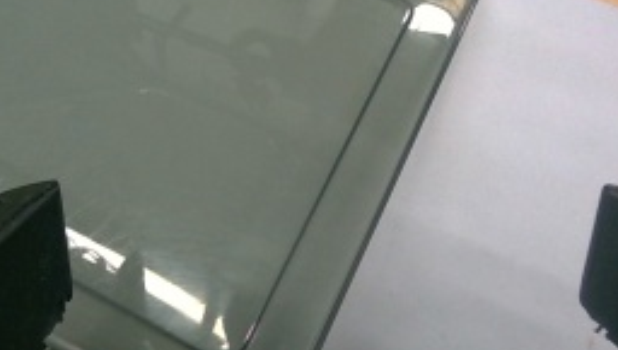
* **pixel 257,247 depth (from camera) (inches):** 5.3
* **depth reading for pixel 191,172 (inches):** 5.5
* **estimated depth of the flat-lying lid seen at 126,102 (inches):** 5.7
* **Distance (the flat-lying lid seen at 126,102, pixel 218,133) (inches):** 1.1
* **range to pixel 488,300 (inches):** 5.3
